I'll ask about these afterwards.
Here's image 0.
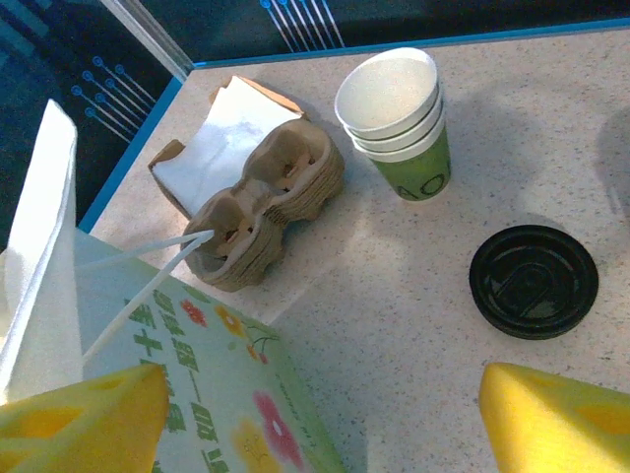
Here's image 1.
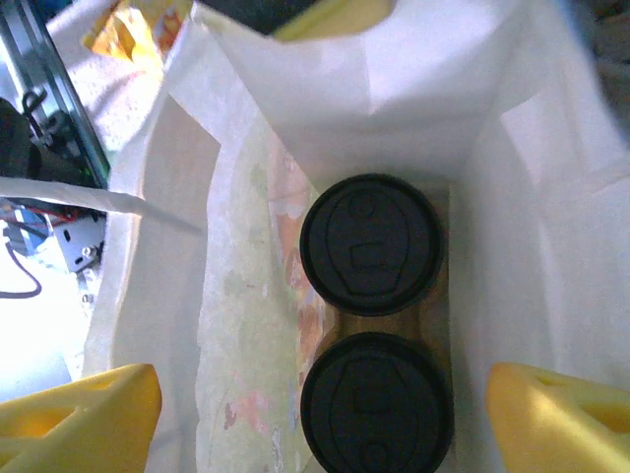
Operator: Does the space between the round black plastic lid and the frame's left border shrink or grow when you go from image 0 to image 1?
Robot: shrink
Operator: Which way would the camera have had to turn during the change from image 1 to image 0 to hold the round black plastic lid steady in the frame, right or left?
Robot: right
